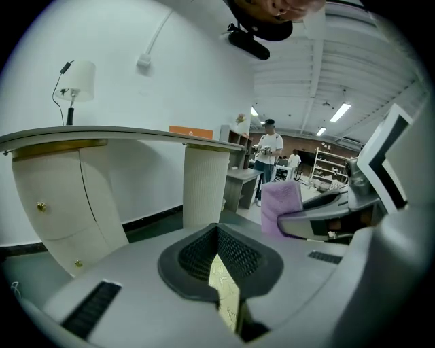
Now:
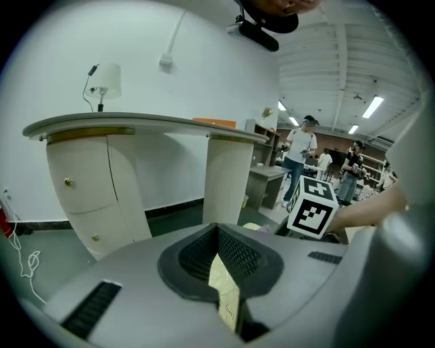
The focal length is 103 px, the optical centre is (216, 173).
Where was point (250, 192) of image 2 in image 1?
[227, 195]
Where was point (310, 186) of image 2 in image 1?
moved
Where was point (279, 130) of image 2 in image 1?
[251, 134]
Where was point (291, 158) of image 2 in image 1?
[263, 160]
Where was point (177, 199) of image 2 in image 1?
[154, 209]
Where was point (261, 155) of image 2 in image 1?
[235, 159]
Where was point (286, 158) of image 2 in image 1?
[257, 161]
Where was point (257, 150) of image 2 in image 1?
[232, 154]
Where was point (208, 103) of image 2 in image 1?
[184, 109]
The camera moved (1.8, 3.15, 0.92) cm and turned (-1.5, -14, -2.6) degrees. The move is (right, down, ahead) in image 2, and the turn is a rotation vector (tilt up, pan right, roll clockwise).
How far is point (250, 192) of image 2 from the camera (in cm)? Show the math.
In image 1: (227, 195)
Lens distortion: small
Corrected for the turn = (227, 195) rotated by (1.5, 14, 2.6) degrees = (253, 194)
Parallax in x = 253 - 250 = 3 px, too small to triangulate
Depth by eye ≈ 128.5 cm
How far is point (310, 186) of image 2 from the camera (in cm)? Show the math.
In image 1: it moved, so can't triangulate
Depth by eye ≈ 13.5 cm
